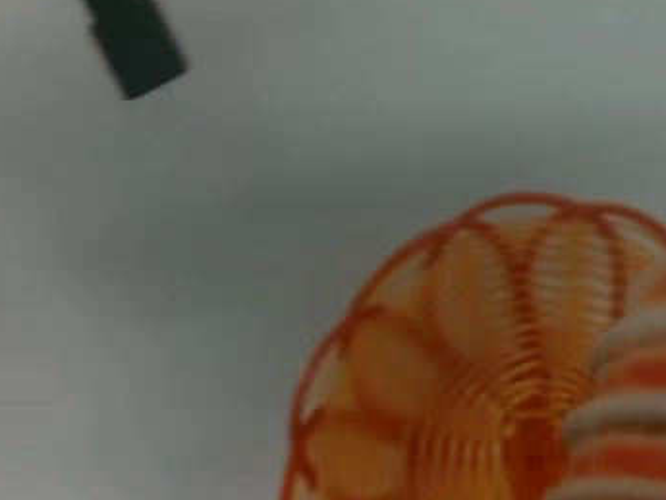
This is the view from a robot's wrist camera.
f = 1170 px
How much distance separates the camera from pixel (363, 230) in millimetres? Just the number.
345

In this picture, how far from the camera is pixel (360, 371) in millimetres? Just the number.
312

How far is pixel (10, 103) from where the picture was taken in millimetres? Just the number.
366

